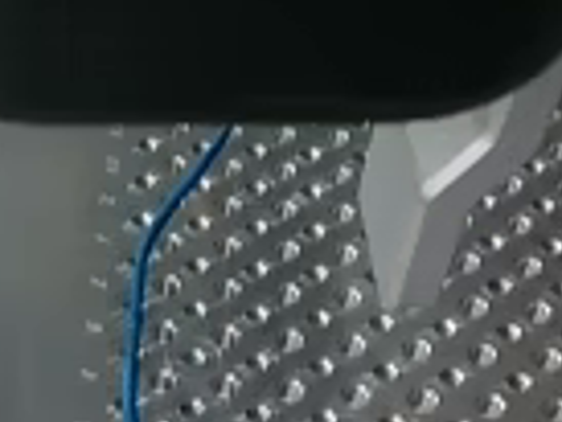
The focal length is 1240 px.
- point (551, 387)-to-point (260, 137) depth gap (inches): 2.6
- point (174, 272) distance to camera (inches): 16.5
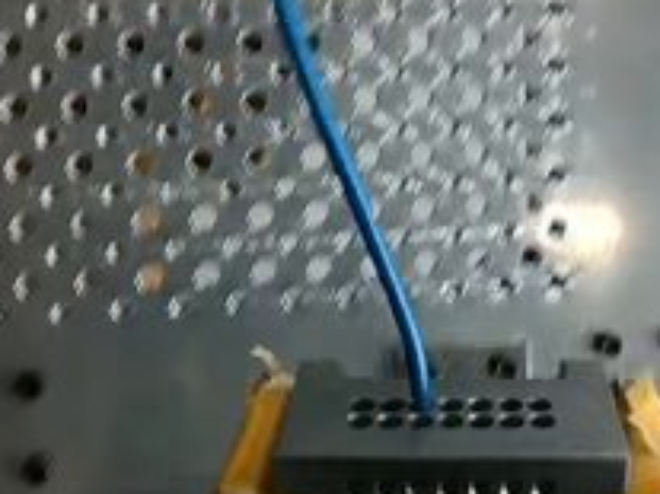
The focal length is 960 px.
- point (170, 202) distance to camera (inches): 13.7
